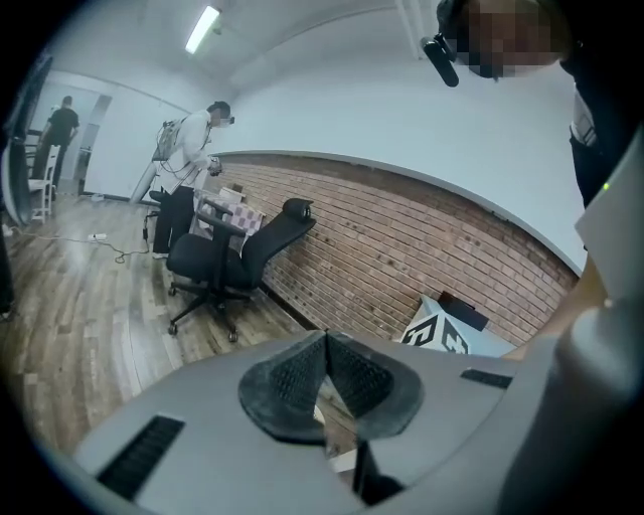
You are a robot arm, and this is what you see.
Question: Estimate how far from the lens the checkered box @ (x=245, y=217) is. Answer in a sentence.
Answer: That's 1.377 meters.

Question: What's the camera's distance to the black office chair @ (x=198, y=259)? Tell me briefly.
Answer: 0.696 meters.

